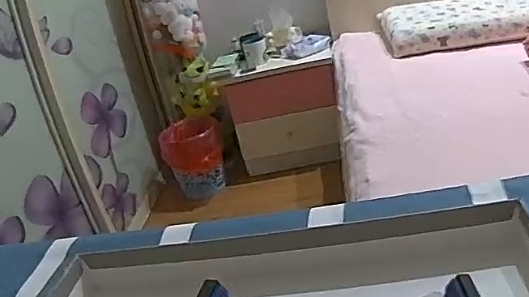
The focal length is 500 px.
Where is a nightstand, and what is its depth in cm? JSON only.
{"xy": [282, 109], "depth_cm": 200.5}
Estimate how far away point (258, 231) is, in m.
0.39
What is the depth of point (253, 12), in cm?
217.5
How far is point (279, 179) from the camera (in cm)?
209.0
